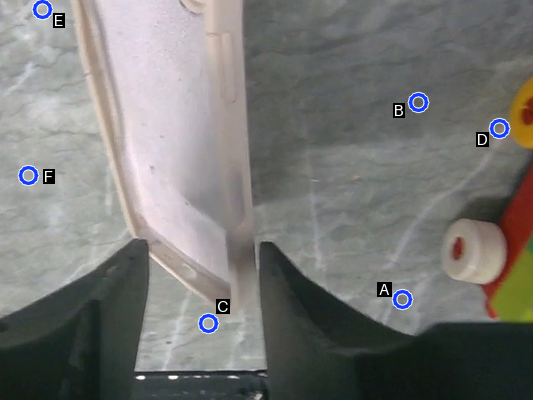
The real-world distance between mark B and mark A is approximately 10.7 centimeters.
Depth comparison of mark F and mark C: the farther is mark C.
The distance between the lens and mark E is 15.4 centimeters.
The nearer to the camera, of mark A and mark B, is mark B.
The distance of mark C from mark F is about 12.4 centimeters.
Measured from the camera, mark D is 18.5 centimeters away.
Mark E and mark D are 18.4 centimeters apart.
